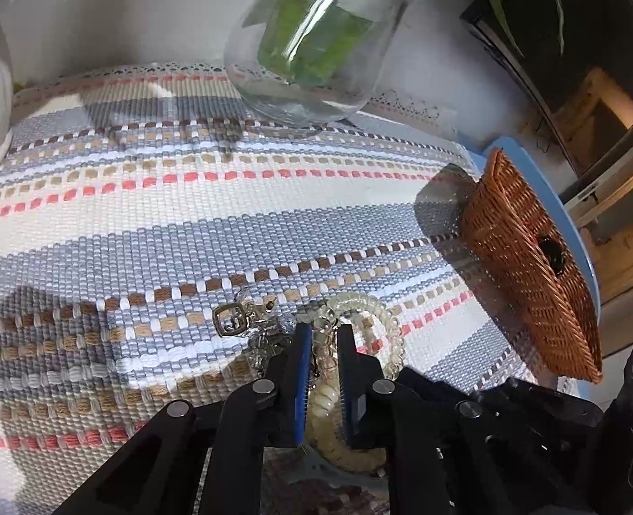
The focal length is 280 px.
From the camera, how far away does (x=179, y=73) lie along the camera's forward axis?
0.628 feet

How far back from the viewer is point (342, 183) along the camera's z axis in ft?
0.682

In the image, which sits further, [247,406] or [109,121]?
[109,121]

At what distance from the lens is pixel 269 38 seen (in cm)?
15.3

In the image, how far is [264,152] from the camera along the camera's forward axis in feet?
0.617

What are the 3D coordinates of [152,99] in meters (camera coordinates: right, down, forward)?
(-0.130, -0.123, 0.166)

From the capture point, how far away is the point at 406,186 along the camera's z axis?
247mm

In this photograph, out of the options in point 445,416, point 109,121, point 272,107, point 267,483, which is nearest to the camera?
point 445,416

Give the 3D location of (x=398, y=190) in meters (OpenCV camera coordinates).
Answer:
(0.073, -0.060, 0.238)

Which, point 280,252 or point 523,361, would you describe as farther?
point 523,361

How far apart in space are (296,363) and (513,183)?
37.1 cm

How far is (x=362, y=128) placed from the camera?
0.878 ft

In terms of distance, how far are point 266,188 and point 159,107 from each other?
0.112m

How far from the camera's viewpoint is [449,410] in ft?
0.218

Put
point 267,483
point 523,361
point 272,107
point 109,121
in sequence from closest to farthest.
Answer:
point 267,483, point 109,121, point 272,107, point 523,361

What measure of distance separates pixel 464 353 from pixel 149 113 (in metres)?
0.296

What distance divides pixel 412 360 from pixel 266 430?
0.119 m

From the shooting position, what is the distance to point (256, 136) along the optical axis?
0.633ft

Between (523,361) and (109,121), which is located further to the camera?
(523,361)

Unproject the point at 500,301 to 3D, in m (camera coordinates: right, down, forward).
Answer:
(0.187, 0.045, 0.237)

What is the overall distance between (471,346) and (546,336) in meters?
0.123

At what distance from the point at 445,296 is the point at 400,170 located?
13.1cm

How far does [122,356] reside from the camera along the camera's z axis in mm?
95
